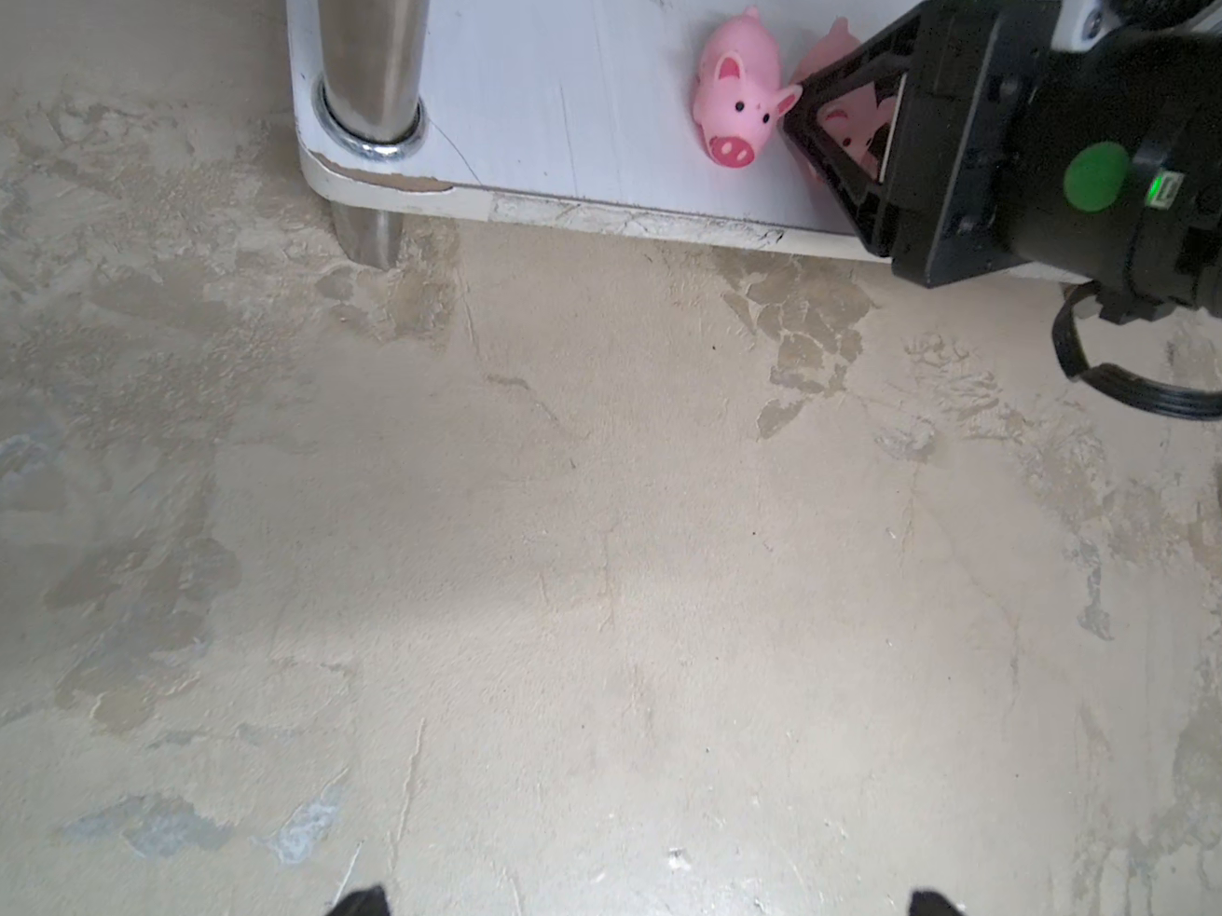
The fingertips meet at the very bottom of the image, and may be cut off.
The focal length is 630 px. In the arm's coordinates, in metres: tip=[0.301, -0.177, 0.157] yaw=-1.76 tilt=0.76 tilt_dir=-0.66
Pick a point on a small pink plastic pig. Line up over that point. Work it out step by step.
Small pink plastic pig: at (741, 94)
Going straight down, the gripper lands at: (480, 736)
Offset right in the image ≈ 0.068 m
Offset up in the image ≈ 0.207 m
Image right, in the arm's axes = (cos(yaw), sin(yaw)) = (cos(-1.76), sin(-1.76)) = (-0.188, -0.982)
Image up, in the arm's axes = (-sin(yaw), cos(yaw)) = (0.982, -0.188)
Move = offset right · image right + offset up · image up = 0.068 · (-0.188, -0.982) + 0.207 · (0.982, -0.188) = (0.190, -0.106) m
Goal = tip + move = (0.301, -0.177) + (0.190, -0.106) = (0.491, -0.283) m
Distance to move = √(0.190² + (-0.106)²) = 0.218 m
Lined up to begin with (within 0.02 m)? 0.218 ≥ 0.02, so no
